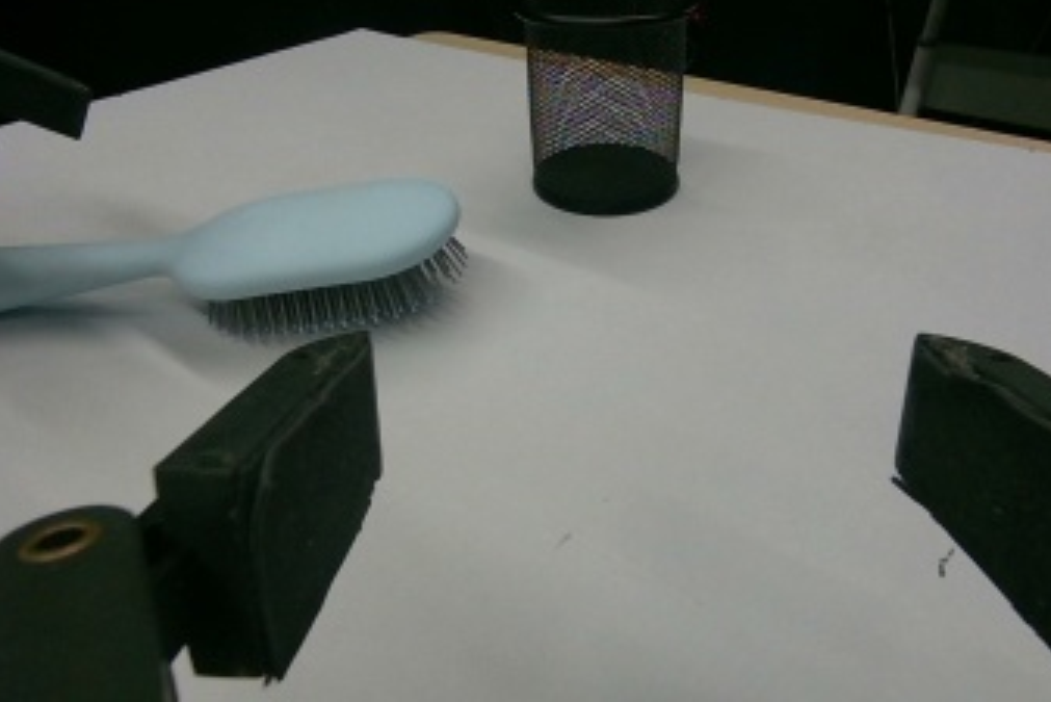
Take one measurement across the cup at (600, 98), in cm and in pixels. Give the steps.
Actual size ≈ 7.7 cm
Endpoints: (528, 98), (681, 98)
Size in the image = 681 - 528 = 153 px
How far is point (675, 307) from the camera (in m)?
0.291
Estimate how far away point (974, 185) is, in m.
0.378
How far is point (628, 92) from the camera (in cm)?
31.8
